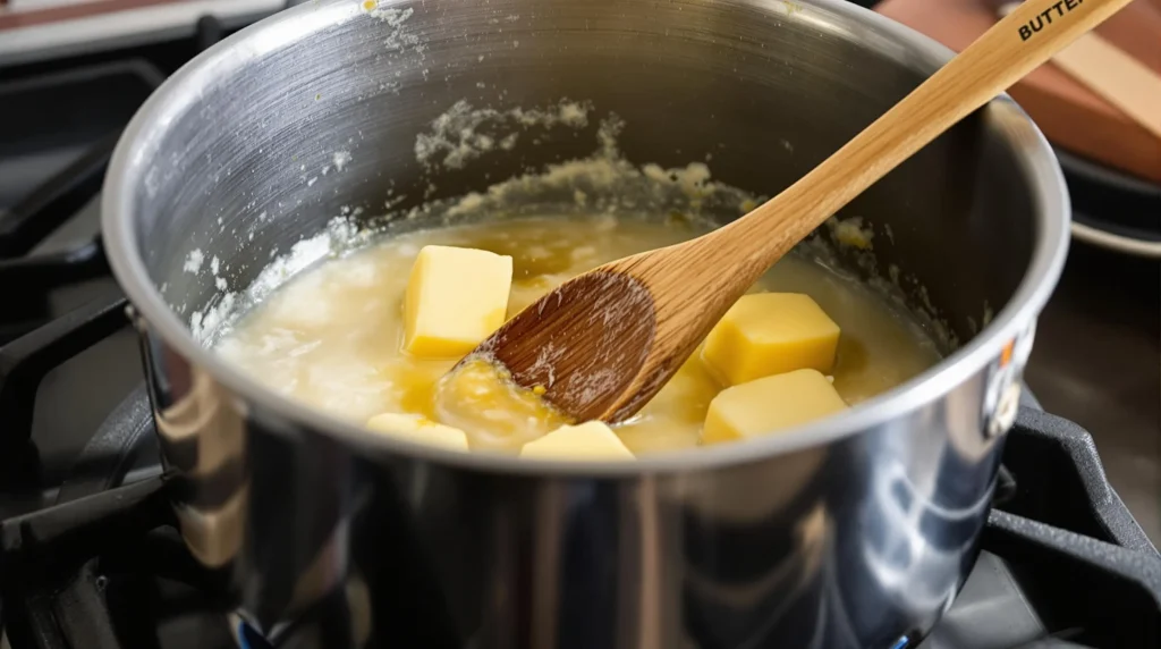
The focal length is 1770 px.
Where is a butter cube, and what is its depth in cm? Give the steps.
Location: (770, 405)
Edge pixels: (706, 422), (833, 388)
Size in pixels = √((833 - 706)² + (422 - 388)²) = 131 px
Physical size ≈ 2.5 cm
Distance from the camera = focal length · physical size / size in pixels = 1770 · 2.5 / 131 = 33.8 cm
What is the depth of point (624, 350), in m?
0.345
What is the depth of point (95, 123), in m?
0.426
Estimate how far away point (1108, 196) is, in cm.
40.0
